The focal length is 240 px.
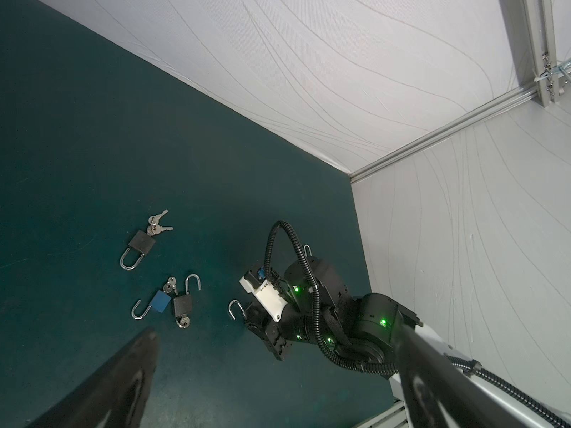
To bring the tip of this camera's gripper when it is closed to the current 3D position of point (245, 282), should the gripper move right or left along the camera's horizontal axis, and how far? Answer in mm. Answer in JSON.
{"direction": "left", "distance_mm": 63}

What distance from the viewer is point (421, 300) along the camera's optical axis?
771 millimetres

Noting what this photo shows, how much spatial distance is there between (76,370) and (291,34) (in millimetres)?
633

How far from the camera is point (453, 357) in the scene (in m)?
0.307

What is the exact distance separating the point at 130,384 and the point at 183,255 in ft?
1.254

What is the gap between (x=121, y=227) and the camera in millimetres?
379

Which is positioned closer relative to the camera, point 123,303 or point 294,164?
point 123,303

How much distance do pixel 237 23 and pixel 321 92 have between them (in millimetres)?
258

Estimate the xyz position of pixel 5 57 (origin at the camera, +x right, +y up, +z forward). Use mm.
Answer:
(-424, 221, 335)

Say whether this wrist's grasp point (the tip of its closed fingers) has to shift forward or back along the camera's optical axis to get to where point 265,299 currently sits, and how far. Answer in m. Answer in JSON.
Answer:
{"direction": "forward", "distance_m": 0.304}

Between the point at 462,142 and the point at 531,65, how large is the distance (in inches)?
8.72

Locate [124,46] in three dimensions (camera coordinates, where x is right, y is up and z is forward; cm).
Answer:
(-33.8, 32.7, 47.5)

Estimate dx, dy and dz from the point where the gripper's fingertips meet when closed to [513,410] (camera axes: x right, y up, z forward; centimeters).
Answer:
(24.1, -14.3, 17.3)

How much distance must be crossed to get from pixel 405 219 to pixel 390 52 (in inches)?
19.94

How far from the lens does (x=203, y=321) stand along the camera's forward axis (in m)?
0.426

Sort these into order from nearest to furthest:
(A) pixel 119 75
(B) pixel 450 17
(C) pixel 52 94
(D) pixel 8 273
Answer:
1. (D) pixel 8 273
2. (C) pixel 52 94
3. (A) pixel 119 75
4. (B) pixel 450 17

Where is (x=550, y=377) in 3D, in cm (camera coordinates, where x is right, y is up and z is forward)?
(57.7, -33.4, 56.7)

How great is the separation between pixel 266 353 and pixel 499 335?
58.9cm

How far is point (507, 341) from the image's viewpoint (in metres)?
0.623

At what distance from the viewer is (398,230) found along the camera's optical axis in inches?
33.96

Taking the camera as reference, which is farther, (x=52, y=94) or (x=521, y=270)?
(x=521, y=270)

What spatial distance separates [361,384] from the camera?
2.163ft

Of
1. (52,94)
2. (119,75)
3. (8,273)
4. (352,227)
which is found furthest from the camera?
(352,227)

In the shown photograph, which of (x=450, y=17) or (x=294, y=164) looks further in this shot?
(x=294, y=164)

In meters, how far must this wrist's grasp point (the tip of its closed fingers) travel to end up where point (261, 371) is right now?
0.450

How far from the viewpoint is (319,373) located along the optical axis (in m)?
0.572

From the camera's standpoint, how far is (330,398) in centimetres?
57.1
